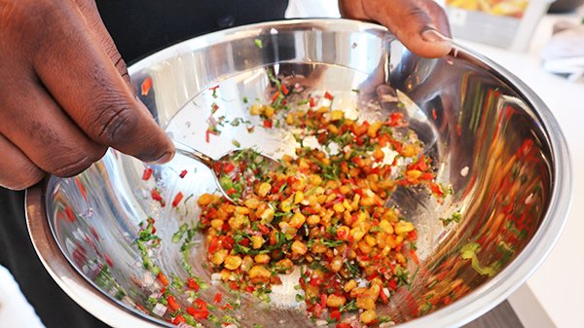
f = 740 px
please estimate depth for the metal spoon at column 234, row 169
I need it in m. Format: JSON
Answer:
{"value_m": 0.536}
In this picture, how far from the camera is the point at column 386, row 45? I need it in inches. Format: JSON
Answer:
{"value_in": 21.2}
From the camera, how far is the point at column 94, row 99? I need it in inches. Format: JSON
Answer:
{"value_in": 14.6}
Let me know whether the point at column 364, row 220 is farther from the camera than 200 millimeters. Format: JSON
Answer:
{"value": true}
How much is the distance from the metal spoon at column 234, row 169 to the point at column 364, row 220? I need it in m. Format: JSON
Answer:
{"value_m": 0.104}
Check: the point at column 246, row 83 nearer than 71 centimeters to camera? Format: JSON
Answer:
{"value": true}
